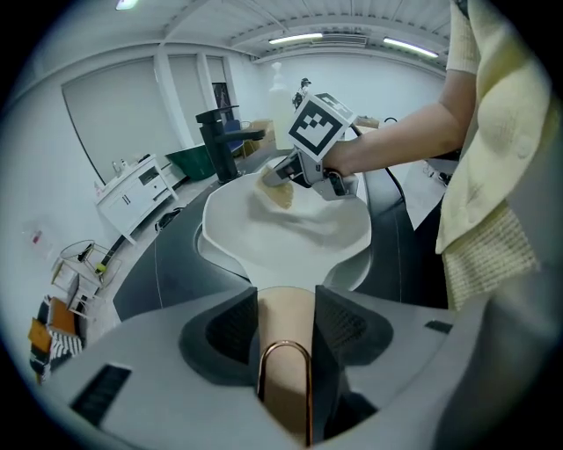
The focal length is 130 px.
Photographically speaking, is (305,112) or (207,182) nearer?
(305,112)

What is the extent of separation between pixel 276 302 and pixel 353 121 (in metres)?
0.228

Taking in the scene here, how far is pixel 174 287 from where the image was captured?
0.152 metres

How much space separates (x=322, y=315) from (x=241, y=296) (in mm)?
59

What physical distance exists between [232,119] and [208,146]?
13.834ft

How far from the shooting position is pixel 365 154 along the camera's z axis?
0.548ft

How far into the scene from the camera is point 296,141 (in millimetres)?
166

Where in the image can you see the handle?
(286, 377)

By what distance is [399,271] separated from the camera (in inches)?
5.55

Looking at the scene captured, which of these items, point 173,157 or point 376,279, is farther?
point 173,157

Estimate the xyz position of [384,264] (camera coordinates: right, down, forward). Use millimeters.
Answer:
(138, 57, 152)

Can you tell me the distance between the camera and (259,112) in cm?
357.4

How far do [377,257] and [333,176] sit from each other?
0.144 m

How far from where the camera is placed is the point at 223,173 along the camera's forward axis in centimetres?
31.7

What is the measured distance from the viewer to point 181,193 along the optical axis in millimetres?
1942

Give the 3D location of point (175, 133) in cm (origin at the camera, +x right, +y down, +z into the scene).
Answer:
(-214.7, -177.8, 187.3)

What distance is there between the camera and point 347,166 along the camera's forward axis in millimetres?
192

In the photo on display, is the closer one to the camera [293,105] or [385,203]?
[385,203]
